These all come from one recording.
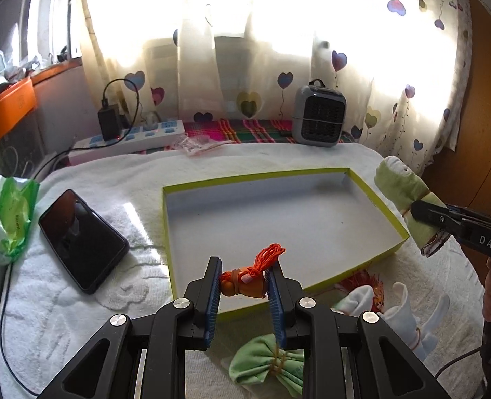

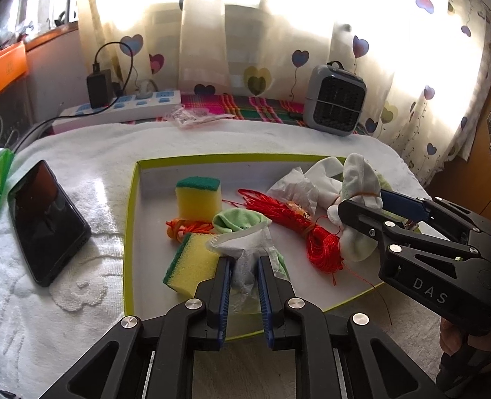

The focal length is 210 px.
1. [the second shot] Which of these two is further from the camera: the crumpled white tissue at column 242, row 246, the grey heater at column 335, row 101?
The grey heater.
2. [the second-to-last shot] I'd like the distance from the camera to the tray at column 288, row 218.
0.253 m.
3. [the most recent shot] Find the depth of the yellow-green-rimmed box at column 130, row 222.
0.130 m.
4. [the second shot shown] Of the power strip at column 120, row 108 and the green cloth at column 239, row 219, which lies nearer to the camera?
The green cloth.
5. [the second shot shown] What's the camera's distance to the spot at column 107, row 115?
0.278 m.
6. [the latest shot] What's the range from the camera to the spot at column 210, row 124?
0.302 m.
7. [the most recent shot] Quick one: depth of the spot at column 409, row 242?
0.089 m.
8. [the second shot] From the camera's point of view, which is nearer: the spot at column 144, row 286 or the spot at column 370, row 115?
The spot at column 144, row 286.
